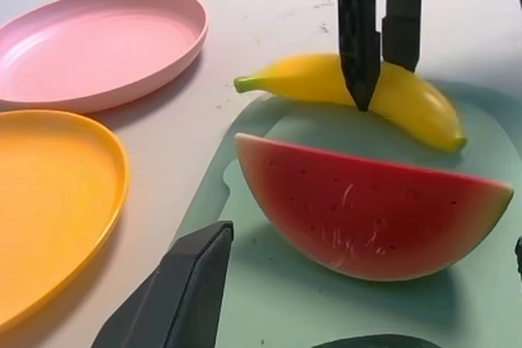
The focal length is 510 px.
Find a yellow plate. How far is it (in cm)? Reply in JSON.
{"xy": [24, 186], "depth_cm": 33.1}
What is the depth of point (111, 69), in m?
0.431
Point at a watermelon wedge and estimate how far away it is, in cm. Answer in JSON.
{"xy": [374, 219], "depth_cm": 22.7}
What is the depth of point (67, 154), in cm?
34.7
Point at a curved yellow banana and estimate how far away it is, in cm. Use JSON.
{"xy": [405, 98], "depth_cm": 33.5}
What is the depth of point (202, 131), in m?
0.372
